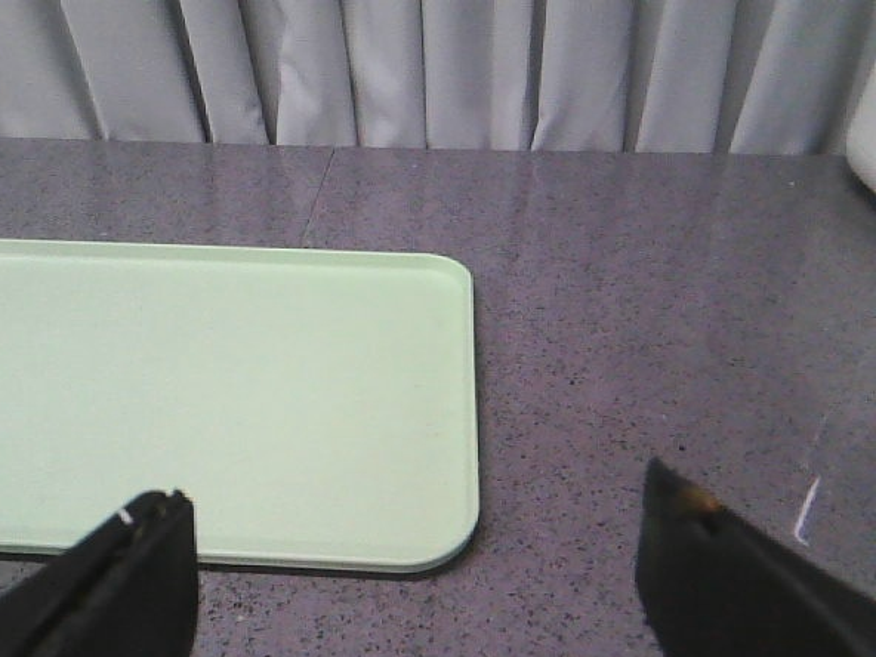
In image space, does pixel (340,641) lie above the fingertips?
No.

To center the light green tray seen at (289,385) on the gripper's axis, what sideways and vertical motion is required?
Move 0.067 metres to the left and 0.100 metres down.

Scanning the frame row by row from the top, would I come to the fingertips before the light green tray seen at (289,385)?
No.

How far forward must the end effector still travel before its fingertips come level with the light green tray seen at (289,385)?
That'd be 0.282 metres.

